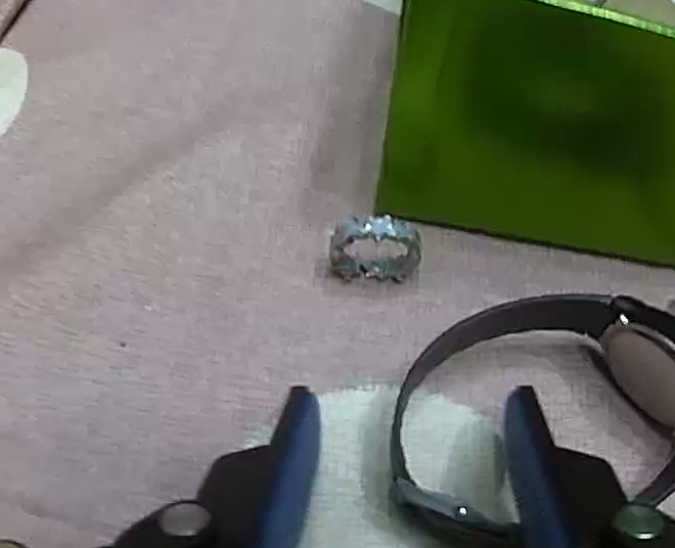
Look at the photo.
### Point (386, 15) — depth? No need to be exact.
8 in

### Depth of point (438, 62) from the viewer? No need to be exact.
5 in

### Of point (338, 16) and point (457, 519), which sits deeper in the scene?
Point (338, 16)

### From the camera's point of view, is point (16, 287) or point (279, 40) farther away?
Point (279, 40)

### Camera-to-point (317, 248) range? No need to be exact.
6 in

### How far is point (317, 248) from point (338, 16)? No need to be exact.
4 in

